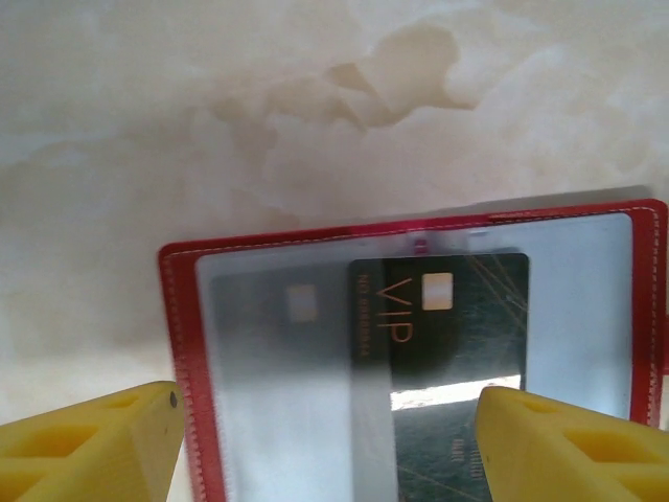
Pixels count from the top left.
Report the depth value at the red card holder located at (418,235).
5.1 inches
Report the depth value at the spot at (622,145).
5.2 inches
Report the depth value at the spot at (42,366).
5.1 inches
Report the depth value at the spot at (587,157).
5.1 inches
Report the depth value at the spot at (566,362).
5.5 inches
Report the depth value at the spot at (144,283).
5.0 inches
